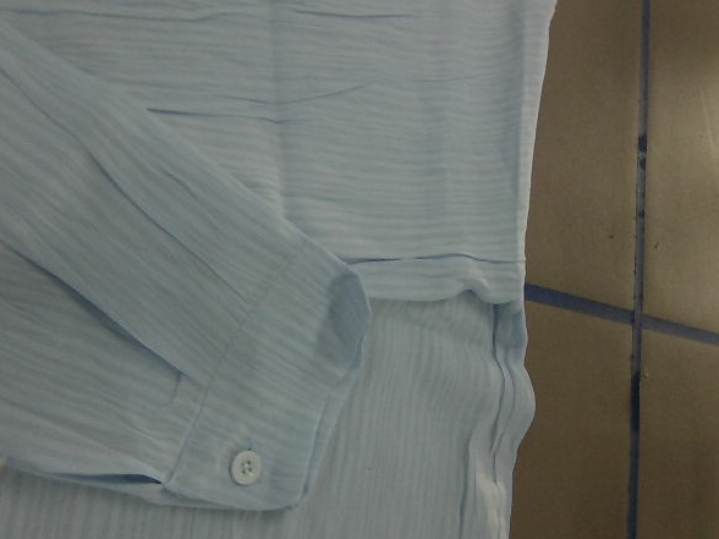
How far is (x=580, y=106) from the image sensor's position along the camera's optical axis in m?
0.373

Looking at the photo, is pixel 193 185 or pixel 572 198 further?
pixel 572 198

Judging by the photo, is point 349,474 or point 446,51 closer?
point 349,474

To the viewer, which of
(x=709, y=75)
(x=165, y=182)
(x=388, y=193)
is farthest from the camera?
(x=709, y=75)

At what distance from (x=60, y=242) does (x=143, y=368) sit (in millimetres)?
51

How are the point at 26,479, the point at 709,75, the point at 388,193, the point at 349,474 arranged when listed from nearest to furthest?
the point at 26,479, the point at 349,474, the point at 388,193, the point at 709,75

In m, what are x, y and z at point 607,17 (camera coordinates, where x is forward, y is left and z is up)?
(0.402, -0.174, 0.177)

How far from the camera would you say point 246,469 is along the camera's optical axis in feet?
0.708

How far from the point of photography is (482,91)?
32.1 centimetres

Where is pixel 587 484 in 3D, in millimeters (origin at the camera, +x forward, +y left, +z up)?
(340, -137, -129)

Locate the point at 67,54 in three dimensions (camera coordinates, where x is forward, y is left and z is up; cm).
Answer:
(19.9, 10.2, 7.5)

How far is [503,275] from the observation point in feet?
1.020

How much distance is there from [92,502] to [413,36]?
0.836 ft

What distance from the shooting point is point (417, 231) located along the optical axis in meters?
0.284

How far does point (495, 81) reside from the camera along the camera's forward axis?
12.94 inches

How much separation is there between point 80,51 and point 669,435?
1.371 ft

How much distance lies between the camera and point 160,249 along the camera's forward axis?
0.682 ft

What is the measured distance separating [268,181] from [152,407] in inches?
3.96

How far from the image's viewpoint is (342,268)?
0.254 m

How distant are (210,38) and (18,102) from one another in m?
0.079

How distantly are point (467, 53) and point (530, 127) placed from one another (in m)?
0.060

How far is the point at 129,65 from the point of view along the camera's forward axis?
21.1cm

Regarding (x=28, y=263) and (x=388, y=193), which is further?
(x=388, y=193)
